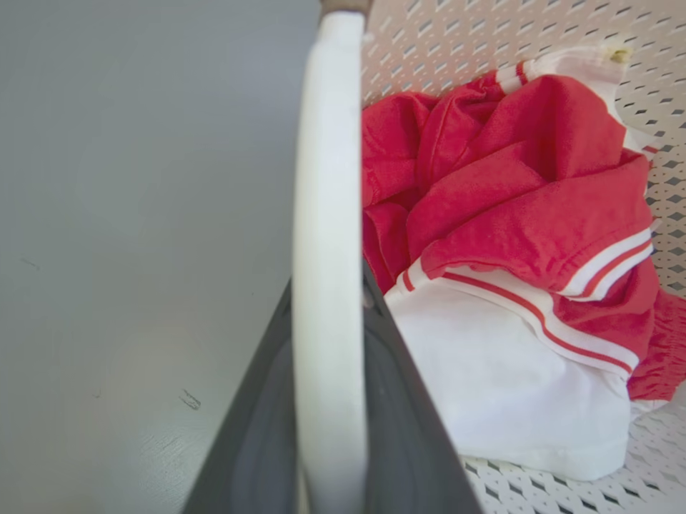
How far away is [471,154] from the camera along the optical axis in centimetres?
16.1

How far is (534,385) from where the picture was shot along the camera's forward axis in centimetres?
17.0

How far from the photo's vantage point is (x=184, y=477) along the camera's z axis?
0.21m

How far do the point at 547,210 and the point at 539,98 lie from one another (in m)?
0.05

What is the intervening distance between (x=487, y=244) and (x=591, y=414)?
9.6 cm

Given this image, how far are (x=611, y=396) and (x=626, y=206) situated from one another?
0.286ft

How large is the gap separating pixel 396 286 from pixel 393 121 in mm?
78

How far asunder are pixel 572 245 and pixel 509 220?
26 millimetres

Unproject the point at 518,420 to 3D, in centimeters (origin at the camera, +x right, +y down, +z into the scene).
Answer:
(8.4, 7.9, 17.2)

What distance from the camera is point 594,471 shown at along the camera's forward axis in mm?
167

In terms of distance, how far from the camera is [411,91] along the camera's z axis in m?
0.16

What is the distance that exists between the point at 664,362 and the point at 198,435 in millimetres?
265

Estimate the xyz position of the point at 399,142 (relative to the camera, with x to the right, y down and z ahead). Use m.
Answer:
(0.027, -0.055, 0.168)

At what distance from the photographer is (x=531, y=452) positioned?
0.571 feet

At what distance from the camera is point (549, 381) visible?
0.17 m

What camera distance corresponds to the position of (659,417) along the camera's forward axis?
190 millimetres

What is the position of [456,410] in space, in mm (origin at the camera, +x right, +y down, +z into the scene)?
(53, 71, 167)

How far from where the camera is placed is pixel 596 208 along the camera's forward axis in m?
0.15
